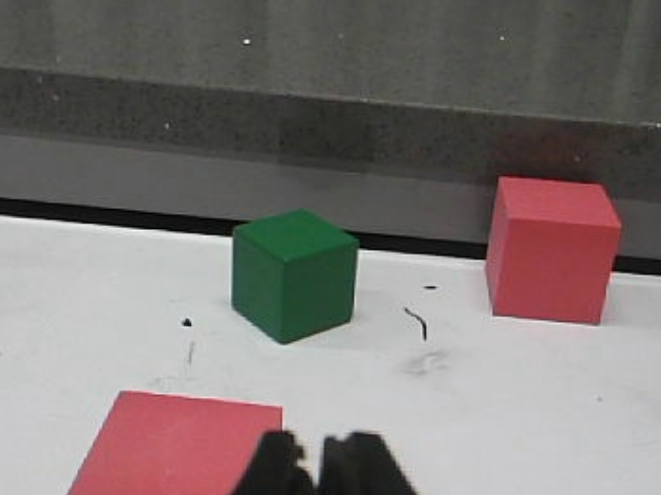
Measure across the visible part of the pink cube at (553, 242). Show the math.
Actual size ≈ 7.9 cm
Endpoints: (547, 317), (559, 181)
Size in the image = √((559 − 547)² + (317 − 181)²) = 137 px
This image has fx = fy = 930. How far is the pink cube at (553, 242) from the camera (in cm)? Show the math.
Distance from the camera = focal length × actual size / size in the image = 930 × 7.9 / 137 = 53.6 cm
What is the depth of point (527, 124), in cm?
54.1
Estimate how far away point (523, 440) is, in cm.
42.0
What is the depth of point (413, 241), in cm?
58.9
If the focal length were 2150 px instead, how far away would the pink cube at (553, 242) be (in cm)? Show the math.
Distance from the camera = focal length × actual size / size in the image = 2150 × 7.9 / 137 = 124.0 cm
